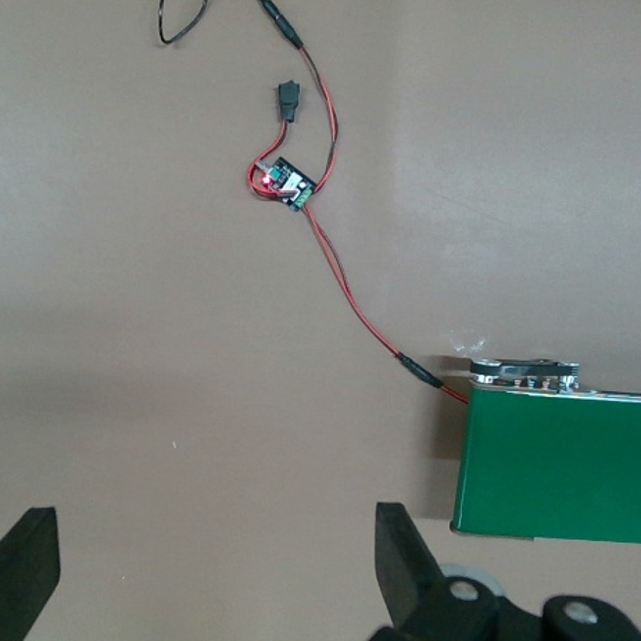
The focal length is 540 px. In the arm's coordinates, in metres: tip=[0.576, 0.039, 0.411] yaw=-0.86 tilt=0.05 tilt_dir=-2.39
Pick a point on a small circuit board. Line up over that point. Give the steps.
Small circuit board: pixel (294, 186)
Spot straight below the gripper: (244, 318)
Gap right in the picture ≈ 0.056 m
Gap up in the picture ≈ 0.137 m
Picture right, in the arm's axes = (cos(yaw), sin(yaw)) = (cos(-0.86), sin(-0.86)) = (0.652, -0.758)
Picture up, in the arm's axes = (-sin(yaw), cos(yaw)) = (0.758, 0.652)
Move = gap right · picture right + gap up · picture up = 0.056 · (0.652, -0.758) + 0.137 · (0.758, 0.652) = (0.140, 0.047) m
Target = tip + move = (0.576, 0.039) + (0.140, 0.047) = (0.716, 0.086) m
Distance to move = √(0.140² + 0.047²) = 0.148 m
Lined up to begin with (within 0.02 m)? 0.148 ≥ 0.02, so no
